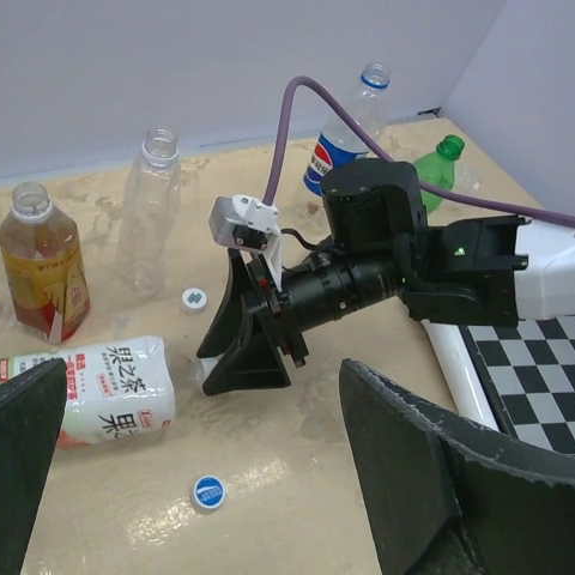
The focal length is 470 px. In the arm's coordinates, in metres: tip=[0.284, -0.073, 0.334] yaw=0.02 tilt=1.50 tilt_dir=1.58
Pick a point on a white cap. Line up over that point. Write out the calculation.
White cap: at (193, 302)
Spot straight below the gripper: (153, 544)
Offset right in the image ≈ 0.024 m
Offset up in the image ≈ 0.249 m
Image right, in the arm's axes = (cos(yaw), sin(yaw)) = (cos(0.02), sin(0.02)) = (1.000, 0.020)
Image up, in the arm's axes = (-sin(yaw), cos(yaw)) = (-0.020, 1.000)
Move = offset right × image right + offset up × image up = 0.024 × (1.000, 0.020) + 0.249 × (-0.020, 1.000) = (0.019, 0.249) m
New position = tip + move = (0.284, -0.073) + (0.019, 0.249) = (0.303, 0.176) m
Distance to move = √(0.019² + 0.249²) = 0.250 m
Already lined up (within 0.02 m)? 0.250 ≥ 0.02, so no
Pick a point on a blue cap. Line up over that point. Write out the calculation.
Blue cap: at (210, 490)
Spot straight below the gripper: (153, 544)
Offset right in the image ≈ 0.046 m
Offset up in the image ≈ 0.042 m
Image right, in the arm's axes = (cos(yaw), sin(yaw)) = (cos(0.02), sin(0.02)) = (1.000, 0.020)
Image up, in the arm's axes = (-sin(yaw), cos(yaw)) = (-0.020, 1.000)
Move = offset right × image right + offset up × image up = 0.046 × (1.000, 0.020) + 0.042 × (-0.020, 1.000) = (0.045, 0.043) m
New position = tip + move = (0.284, -0.073) + (0.045, 0.043) = (0.329, -0.030) m
Distance to move = √(0.045² + 0.043²) = 0.062 m
Already lined up (within 0.02 m)? 0.062 ≥ 0.02, so no
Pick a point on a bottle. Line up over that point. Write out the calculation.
Bottle: at (40, 242)
Spot straight below the gripper: (153, 544)
Offset right in the image ≈ -0.116 m
Offset up in the image ≈ 0.193 m
Image right, in the arm's axes = (cos(yaw), sin(yaw)) = (cos(0.02), sin(0.02)) = (1.000, 0.020)
Image up, in the arm's axes = (-sin(yaw), cos(yaw)) = (-0.020, 1.000)
Move = offset right × image right + offset up × image up = -0.116 × (1.000, 0.020) + 0.193 × (-0.020, 1.000) = (-0.120, 0.191) m
New position = tip + move = (0.284, -0.073) + (-0.120, 0.191) = (0.164, 0.118) m
Distance to move = √((-0.120)² + 0.191²) = 0.226 m
Already lined up (within 0.02 m)? 0.226 ≥ 0.02, so no
